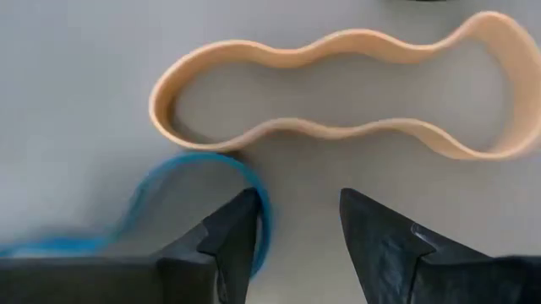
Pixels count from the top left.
Looking at this photo, what's the depth of pixel (125, 62)?
Options: 38.8 centimeters | 5.5 centimeters | 10.5 centimeters | 20.2 centimeters
10.5 centimeters

depth from camera for pixel (191, 171)
Options: 28.5 centimeters | 10.6 centimeters | 17.3 centimeters | 46.7 centimeters
10.6 centimeters

How far apart are pixel (254, 276) and pixel (199, 106) in real space, point to point?
Options: 3.7 centimeters | 6.9 centimeters
6.9 centimeters

What's the depth to pixel (254, 276)?
Options: 10.6 centimeters | 5.0 centimeters
10.6 centimeters

Estimate the distance that separates pixel (395, 173) and pixel (191, 171).
Options: 1.8 centimeters | 8.1 centimeters | 3.8 centimeters
8.1 centimeters

